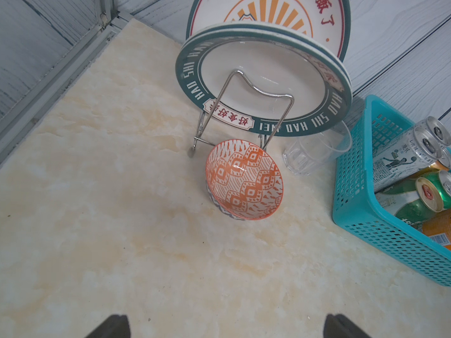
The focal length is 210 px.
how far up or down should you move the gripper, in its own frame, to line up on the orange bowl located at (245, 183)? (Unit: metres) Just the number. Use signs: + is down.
0.042
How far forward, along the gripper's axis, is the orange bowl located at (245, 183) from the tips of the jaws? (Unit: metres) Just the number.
0.248
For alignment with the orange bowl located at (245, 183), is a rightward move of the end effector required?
yes
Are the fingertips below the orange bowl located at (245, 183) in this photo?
yes
